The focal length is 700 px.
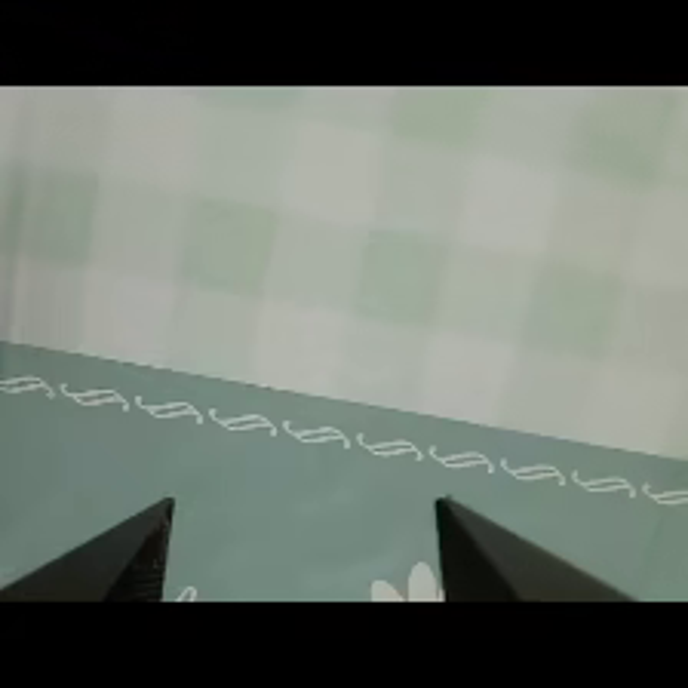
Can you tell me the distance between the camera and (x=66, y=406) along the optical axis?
343 millimetres

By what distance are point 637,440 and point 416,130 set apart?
0.187m

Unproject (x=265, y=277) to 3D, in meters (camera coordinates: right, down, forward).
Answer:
(-0.015, -0.049, 0.328)

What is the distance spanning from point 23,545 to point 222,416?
12.4 cm

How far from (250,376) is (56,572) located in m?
0.204

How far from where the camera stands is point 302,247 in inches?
12.79

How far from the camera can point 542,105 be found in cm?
31.1

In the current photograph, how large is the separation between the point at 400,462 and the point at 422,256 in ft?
0.335

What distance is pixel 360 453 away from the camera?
1.150ft

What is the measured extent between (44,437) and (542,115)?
0.277 meters

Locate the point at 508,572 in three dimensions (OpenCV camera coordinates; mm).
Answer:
(44, 40, 149)

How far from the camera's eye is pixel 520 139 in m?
0.314

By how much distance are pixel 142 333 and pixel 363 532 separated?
0.149 meters

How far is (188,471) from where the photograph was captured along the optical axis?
1.157 ft

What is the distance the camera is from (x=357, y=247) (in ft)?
1.067

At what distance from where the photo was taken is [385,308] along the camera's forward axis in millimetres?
333

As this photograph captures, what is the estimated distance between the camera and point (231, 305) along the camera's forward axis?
0.331 metres

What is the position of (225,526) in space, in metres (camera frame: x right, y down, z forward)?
(-0.037, 0.074, 0.359)
